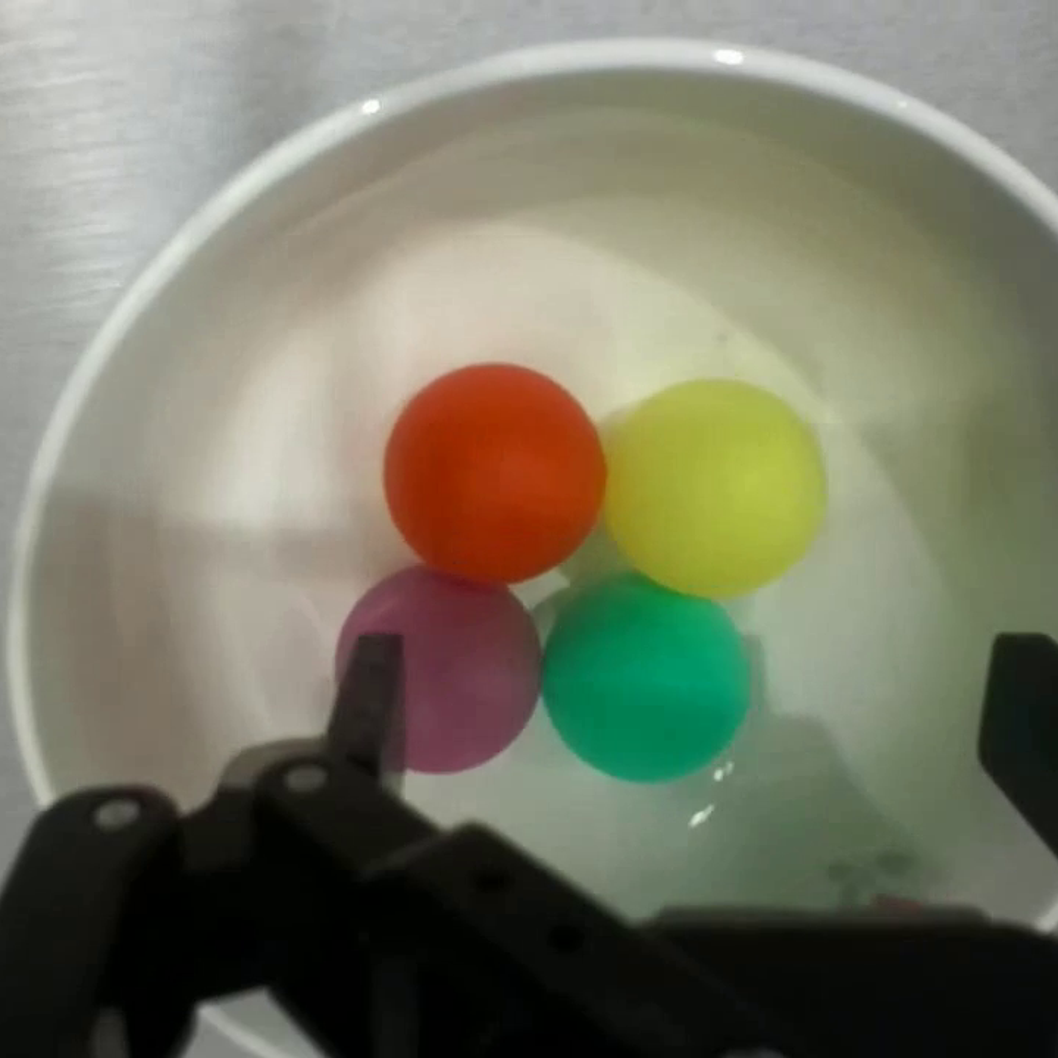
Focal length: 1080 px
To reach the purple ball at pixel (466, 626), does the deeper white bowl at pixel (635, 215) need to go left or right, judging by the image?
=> Left
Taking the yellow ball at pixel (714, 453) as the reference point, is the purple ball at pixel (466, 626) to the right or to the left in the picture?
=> Left
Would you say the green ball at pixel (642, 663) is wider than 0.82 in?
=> Yes
